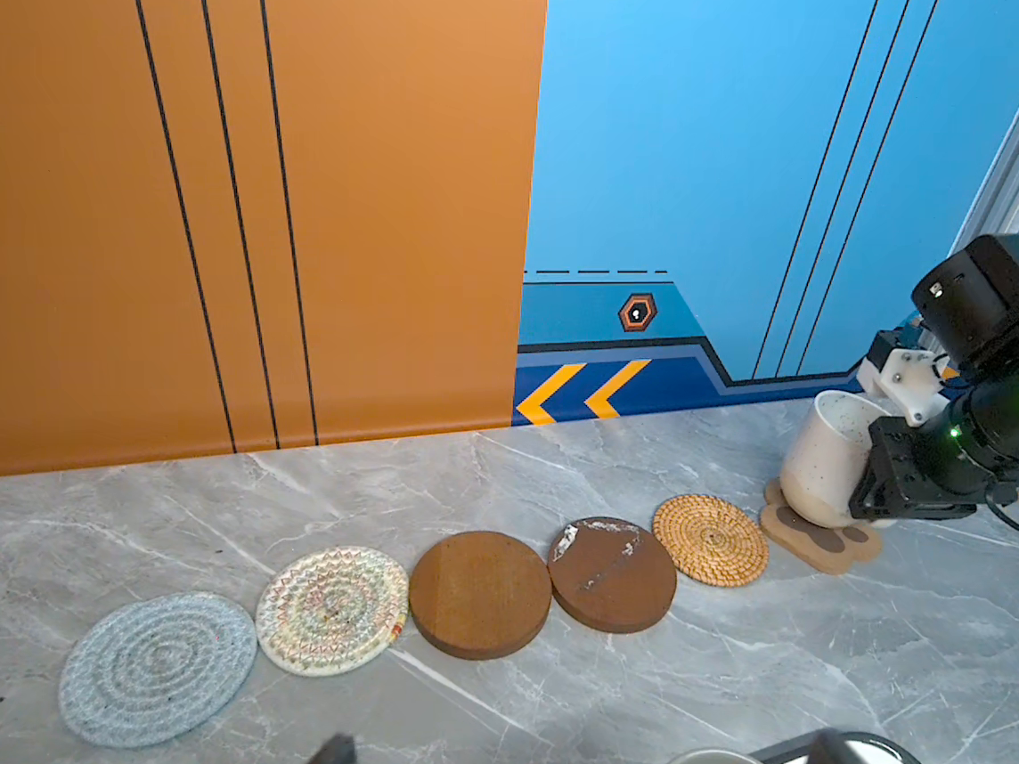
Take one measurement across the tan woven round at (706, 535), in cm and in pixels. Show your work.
Real span ≈ 10.4 cm
Opposite edges: (670, 499), (752, 581)
Apparent span = √((752 - 670)² + (581 - 499)²) = 116 px
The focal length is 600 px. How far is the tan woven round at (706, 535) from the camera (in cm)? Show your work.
Depth = focal length × real span / apparent span = 600 × 10.4 / 116 = 53.8 cm
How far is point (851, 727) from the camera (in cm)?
43.1
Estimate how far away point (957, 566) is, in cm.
58.2
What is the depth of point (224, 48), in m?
0.416
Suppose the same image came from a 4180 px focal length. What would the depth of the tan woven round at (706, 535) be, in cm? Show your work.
Depth = focal length × real span / apparent span = 4180 × 10.4 / 116 = 374.8 cm
